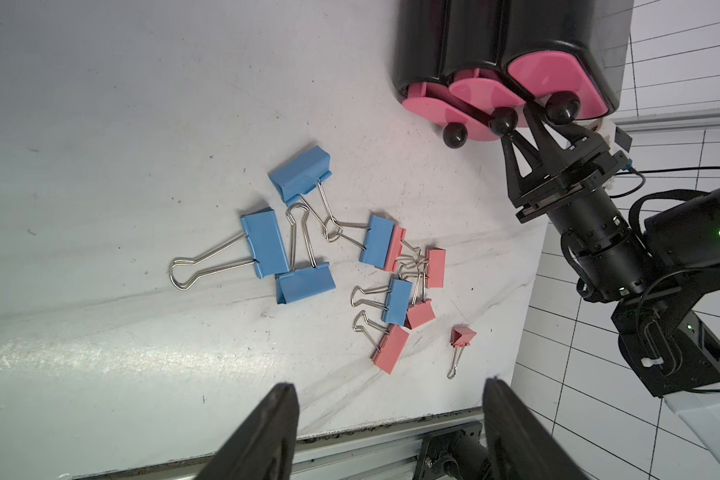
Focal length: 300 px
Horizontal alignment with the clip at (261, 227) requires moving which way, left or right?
The clip at (261, 227) lies to the gripper's left.
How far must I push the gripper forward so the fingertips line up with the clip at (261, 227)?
The forward distance from the fingertips along the gripper's pointing direction to the clip at (261, 227) is 0.149 meters.
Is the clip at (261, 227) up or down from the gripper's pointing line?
To aim directly at the clip at (261, 227), the end effector must shift, in its own frame, down.
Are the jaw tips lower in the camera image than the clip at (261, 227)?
Yes.
